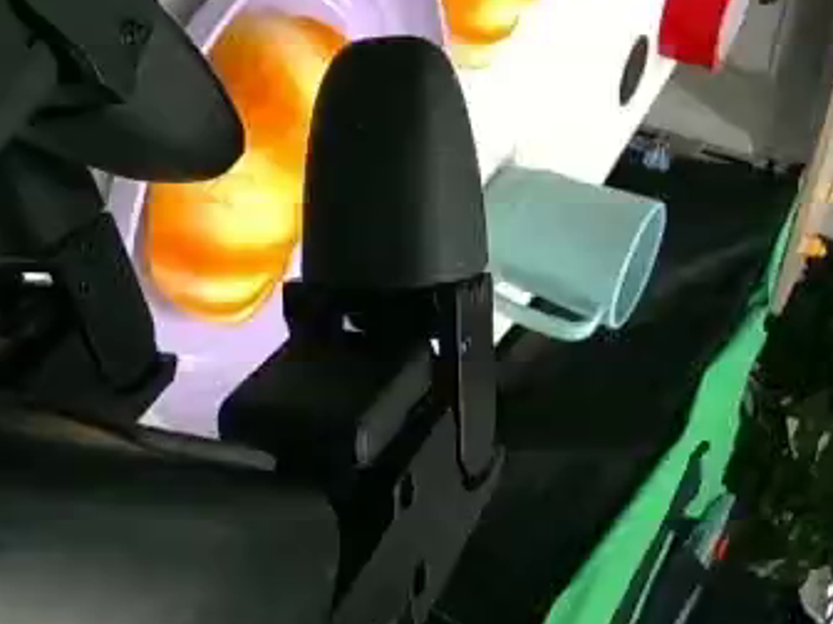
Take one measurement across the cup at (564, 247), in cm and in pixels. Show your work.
True span ≈ 9.1 cm
Edges: (541, 332), (582, 184)
Span in the image = √((582 − 541)² + (332 − 184)²) = 154 px
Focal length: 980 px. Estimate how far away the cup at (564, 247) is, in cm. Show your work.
Depth = focal length × true span / span in the image = 980 × 9.1 / 154 = 57.9 cm
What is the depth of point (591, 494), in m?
0.966
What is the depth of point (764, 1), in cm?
222.4
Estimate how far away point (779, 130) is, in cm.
230.7
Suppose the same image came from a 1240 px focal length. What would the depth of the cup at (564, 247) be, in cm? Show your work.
Depth = focal length × true span / span in the image = 1240 × 9.1 / 154 = 73.3 cm
